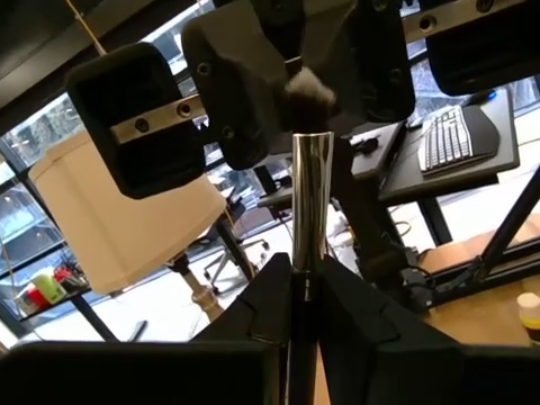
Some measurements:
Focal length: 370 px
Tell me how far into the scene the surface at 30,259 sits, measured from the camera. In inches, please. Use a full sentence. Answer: Relative to the camera, the surface at 30,259 sits at a depth of 157.1 inches.
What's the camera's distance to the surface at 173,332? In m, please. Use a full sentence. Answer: From the lens, the surface at 173,332 is about 2.808 metres away.
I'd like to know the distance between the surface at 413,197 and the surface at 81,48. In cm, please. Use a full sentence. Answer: The vector from the surface at 413,197 to the surface at 81,48 has a length of 296.5 centimetres.
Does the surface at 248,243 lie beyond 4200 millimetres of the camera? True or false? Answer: false
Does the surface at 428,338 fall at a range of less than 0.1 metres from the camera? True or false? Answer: true
